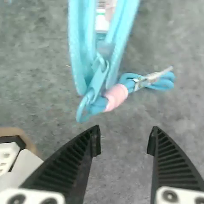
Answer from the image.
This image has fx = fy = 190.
The depth of the blue loop strap at x=160, y=86 is 22.1 cm.
The point at x=73, y=131 has a depth from the camera of 21.1 cm.
The real-world distance between the blue loop strap at x=160, y=86 and the point at x=73, y=131 is approximately 11.2 cm.
Taking depth into account, the point at x=86, y=128 and the point at x=79, y=123 are 1.0 cm apart.
The straight-line distance between the point at x=42, y=35 and the point at x=34, y=94 is 5.7 cm.
Between the point at x=10, y=76 and the point at x=132, y=150, the nearer to the camera turns out to be the point at x=10, y=76.
From where the picture was taken, the point at x=79, y=123 is about 21.0 cm away.
The depth at the point at x=86, y=128 is 21.3 cm.
